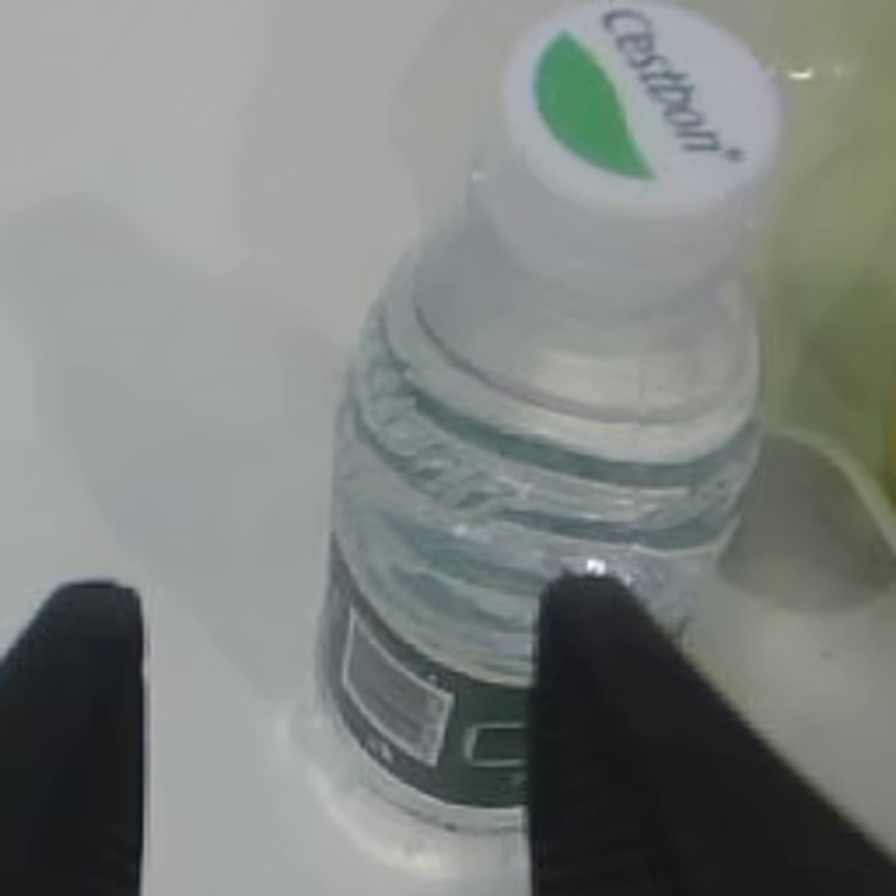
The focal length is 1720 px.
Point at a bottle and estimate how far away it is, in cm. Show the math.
Location: (551, 404)
Edges: (355, 357), (748, 472)
Apparent size = sqrt((748 - 355)**2 + (472 - 357)**2) = 409 px
Real size ~ 5.6 cm
Depth = focal length * real size / apparent size = 1720 * 5.6 / 409 = 23.6 cm
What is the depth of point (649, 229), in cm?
18.4
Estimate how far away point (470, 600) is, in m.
0.240
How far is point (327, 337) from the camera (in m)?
0.382
